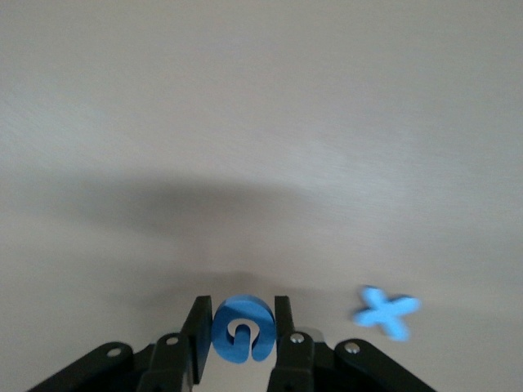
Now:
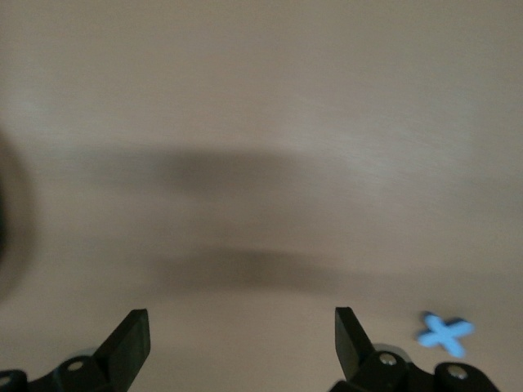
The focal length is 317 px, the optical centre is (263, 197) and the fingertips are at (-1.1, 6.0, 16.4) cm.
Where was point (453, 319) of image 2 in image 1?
[398, 295]
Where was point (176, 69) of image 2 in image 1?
out of view
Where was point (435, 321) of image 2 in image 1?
[377, 296]
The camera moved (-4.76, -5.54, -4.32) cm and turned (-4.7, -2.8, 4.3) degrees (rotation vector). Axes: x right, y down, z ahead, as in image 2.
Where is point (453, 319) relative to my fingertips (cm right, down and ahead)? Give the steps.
In image 1: (398, 295)
Lens distortion: small
With the camera's turn undone = (398, 295) rotated by (4.7, 2.8, -4.3) degrees = (420, 258)
Disparity in y = 258 − 319 = -61 px
Pixels from centre = 258 − 197 = 61 px
Depth = (focal length × move down − pixels from centre × move ahead) / disparity = (317 × (-5.54) − 61 × (-4.32)) / (-61) = (-1756.18 − (-263.52)) / (-61) = -1492.66 / (-61) = 24.5 cm
Right of the camera ≈ 14.8 cm
Down from the camera ≈ 9.6 cm
Offset = (right, down, depth) − fingertips = (14.8, 9.6, 24.5) − (-1.1, 6.0, 16.4) = (15.9, 3.6, 8.1) cm
Would the fingertips close on that exact spot? no
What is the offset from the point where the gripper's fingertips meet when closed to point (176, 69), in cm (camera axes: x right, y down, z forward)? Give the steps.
In image 1: out of view, so can't triangulate
Depth by eye ≈ 23.4 cm
Right of the camera = (x − centre x) × depth / focal length = (176 − 263) × 23.4 / 317 = -6.4 cm
Down from the camera = (y − centre y) × depth / focal length = (69 − 197) × 23.4 / 317 = -9.4 cm
Offset = (right, down, depth) − fingertips = (-6.4, -9.4, 23.4) − (-1.1, 6.0, 16.4) = (-5.3, -15.4, 7.0) cm
Would the fingertips close on that exact spot? no
